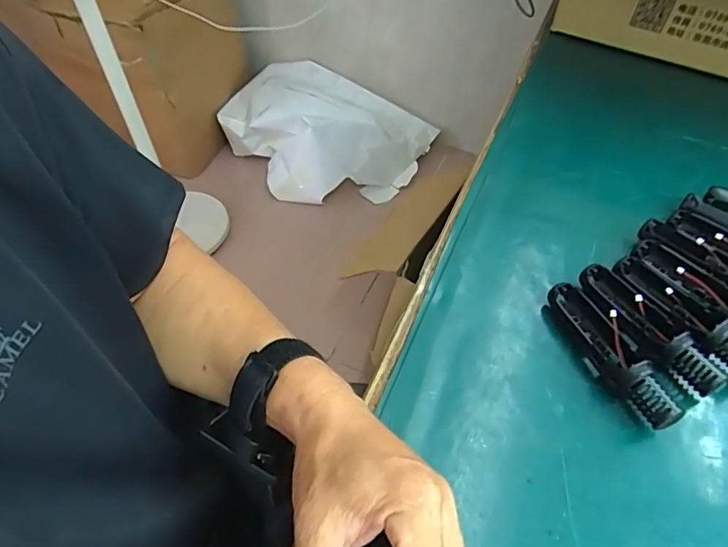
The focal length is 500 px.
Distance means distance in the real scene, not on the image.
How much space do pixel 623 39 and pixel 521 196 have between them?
0.338 metres

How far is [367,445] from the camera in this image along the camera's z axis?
0.267 meters

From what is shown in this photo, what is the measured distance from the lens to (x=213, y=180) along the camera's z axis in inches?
66.37

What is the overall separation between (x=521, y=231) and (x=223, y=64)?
1335mm

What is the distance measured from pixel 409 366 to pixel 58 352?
9.13 inches

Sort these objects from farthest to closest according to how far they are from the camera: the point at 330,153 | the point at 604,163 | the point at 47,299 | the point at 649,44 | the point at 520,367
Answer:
the point at 330,153 → the point at 649,44 → the point at 604,163 → the point at 520,367 → the point at 47,299

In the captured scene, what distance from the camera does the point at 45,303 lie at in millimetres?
227

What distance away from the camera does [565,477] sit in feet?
1.073

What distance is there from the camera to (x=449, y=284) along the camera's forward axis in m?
0.418

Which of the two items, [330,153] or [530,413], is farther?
[330,153]

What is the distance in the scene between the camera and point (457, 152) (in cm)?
174.3

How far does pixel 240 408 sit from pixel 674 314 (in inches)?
12.86

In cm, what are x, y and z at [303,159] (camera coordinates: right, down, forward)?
(-18.4, -35.0, 152.9)

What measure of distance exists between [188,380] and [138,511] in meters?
0.092

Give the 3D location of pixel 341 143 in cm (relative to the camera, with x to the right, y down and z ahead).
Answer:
(-6.9, -40.0, 154.0)

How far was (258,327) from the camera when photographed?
1.104 ft

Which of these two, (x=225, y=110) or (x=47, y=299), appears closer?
(x=47, y=299)

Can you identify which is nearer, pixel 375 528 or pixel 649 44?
pixel 375 528

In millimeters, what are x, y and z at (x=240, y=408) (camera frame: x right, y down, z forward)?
(-78, 85, 316)

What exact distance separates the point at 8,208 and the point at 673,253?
46.3 centimetres

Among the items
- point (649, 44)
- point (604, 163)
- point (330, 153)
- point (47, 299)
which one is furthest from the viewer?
point (330, 153)

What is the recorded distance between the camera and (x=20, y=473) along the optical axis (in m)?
0.211

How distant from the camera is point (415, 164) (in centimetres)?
163.7
